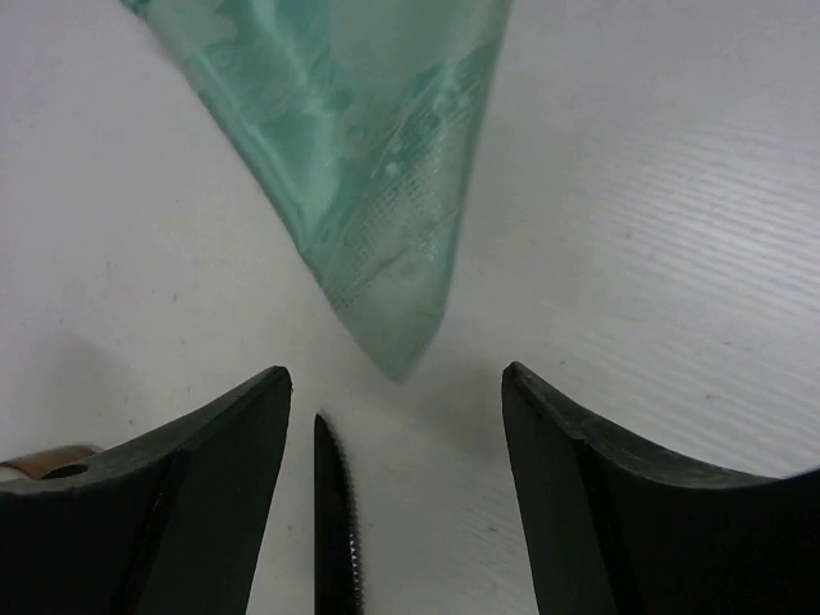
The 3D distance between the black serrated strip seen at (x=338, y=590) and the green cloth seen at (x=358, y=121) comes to 7 in.
